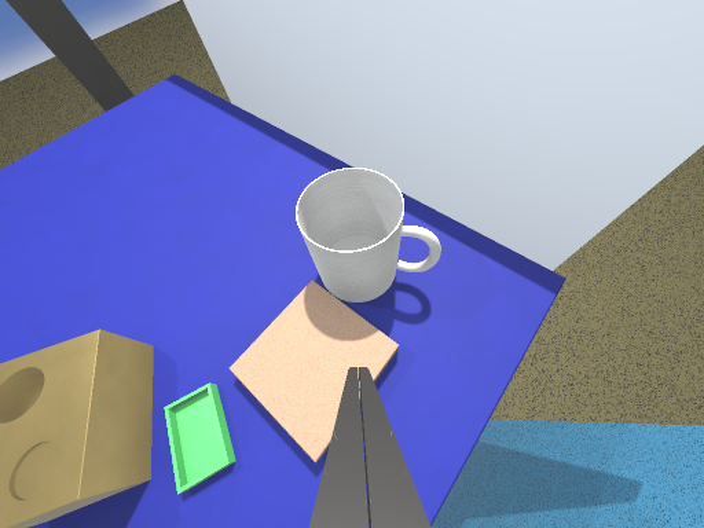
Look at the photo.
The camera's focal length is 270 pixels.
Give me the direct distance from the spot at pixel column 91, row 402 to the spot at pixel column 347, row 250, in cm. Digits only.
26.5

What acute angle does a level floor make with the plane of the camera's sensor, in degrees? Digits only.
30

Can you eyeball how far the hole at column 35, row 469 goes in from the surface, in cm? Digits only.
0.3

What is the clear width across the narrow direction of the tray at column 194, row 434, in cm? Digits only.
3.8

